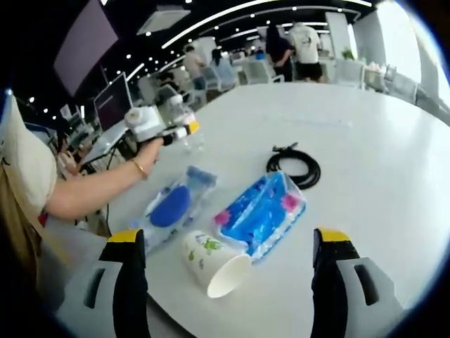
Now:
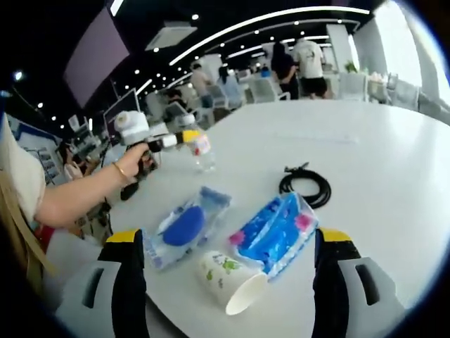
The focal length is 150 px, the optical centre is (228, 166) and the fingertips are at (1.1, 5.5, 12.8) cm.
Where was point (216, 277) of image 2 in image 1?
[197, 257]
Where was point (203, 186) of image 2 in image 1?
[190, 166]
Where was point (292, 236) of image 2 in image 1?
[278, 217]
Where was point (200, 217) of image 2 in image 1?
[186, 197]
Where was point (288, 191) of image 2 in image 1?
[275, 170]
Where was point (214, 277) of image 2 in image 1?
[195, 258]
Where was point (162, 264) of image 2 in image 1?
[149, 246]
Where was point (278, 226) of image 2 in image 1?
[264, 206]
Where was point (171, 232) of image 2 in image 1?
[158, 213]
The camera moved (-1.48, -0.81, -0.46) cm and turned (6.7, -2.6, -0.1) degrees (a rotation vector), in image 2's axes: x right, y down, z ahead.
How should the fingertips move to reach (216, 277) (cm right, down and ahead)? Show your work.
Same point in image 1: (197, 257)
Lens distortion: too large to triangulate
Estimated depth ≈ 13.6 cm
Right of the camera ≈ -1.4 cm
Down from the camera ≈ 12.7 cm
Offset = (right, down, depth) - fingertips = (-1.4, 12.7, 13.6) - (1.1, 5.5, 12.8) = (-2.5, 7.2, 0.8) cm
Between the fingers? no
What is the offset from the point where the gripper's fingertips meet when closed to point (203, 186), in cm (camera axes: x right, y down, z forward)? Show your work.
Same point in image 1: (190, 166)
Lens distortion: small
Without the rotation = (190, 166) rotated by (-6.7, 2.6, 0.1) degrees = (197, 183)
Parallax in x = 197 - 203 = -6 px, too small to triangulate
Estimated depth ≈ 34.4 cm
Right of the camera ≈ -5.7 cm
Down from the camera ≈ 4.9 cm
Offset = (right, down, depth) - fingertips = (-5.7, 4.9, 34.4) - (1.1, 5.5, 12.8) = (-6.8, -0.6, 21.6) cm
Between the fingers? no
